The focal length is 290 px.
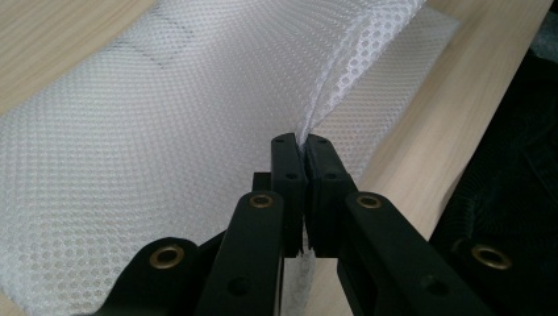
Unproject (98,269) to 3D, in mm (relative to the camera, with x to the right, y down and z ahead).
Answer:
(-87, 53, 135)

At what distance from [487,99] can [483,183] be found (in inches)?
2.90

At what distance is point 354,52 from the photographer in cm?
11.7

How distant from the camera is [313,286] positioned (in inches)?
6.28

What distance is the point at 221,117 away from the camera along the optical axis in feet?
0.60

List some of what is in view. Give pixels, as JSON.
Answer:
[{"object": "mesh", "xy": [198, 132]}]

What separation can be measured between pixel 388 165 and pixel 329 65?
91 mm

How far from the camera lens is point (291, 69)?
16.0cm

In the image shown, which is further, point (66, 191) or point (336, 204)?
point (66, 191)

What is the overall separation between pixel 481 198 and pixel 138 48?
0.24 metres

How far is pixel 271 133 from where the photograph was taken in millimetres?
160

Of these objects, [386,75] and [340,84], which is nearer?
[340,84]

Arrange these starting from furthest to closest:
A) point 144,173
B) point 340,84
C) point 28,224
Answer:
1. point 144,173
2. point 28,224
3. point 340,84

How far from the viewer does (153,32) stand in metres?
0.20

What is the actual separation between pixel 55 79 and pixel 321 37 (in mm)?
182

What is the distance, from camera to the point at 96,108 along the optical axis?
182 millimetres

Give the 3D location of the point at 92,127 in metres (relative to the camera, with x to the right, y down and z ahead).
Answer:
(-0.117, -0.020, 0.178)

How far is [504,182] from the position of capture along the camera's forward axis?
0.19 metres
